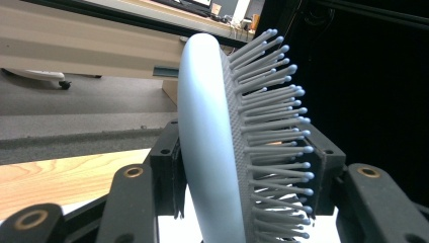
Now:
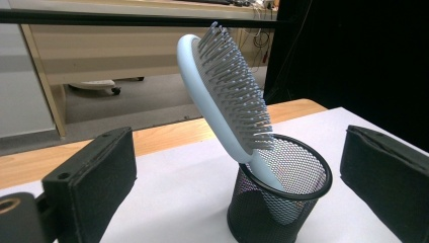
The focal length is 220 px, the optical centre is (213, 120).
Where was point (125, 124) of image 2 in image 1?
[69, 125]
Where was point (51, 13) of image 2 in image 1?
out of view
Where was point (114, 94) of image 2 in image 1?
[62, 88]
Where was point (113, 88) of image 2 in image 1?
[62, 81]
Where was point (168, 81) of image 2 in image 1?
[129, 84]
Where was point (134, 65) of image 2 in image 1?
[89, 60]
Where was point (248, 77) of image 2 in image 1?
moved
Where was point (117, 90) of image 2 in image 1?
[66, 84]
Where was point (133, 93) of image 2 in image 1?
[85, 91]
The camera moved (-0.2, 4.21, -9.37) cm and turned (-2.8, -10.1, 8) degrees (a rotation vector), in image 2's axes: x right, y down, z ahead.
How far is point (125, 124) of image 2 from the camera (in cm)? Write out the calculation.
Match in image 1: (69, 125)
Lens distortion: small
With the camera's turn undone = (69, 125) rotated by (2.8, 10.1, -8) degrees = (120, 130)
Disparity in y = 130 - 124 = 6 px, too small to triangulate
Estimated depth: about 145.0 cm
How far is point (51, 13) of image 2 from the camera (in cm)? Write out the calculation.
Match in image 1: out of view, so can't triangulate
Estimated depth: about 74.9 cm
